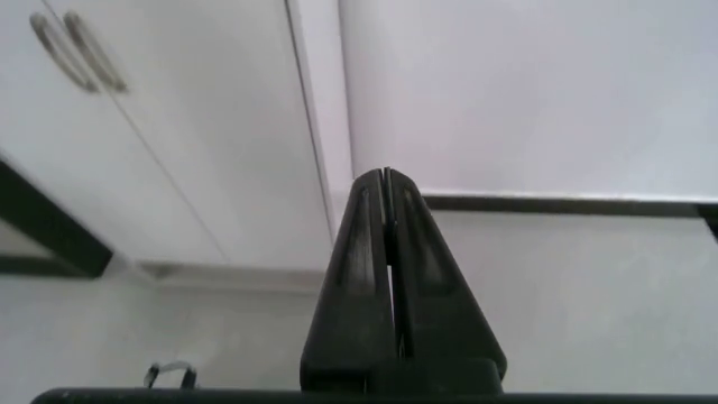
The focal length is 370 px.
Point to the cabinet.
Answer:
(192, 146)

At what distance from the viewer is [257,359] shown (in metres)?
0.839

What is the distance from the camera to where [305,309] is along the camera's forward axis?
0.891m
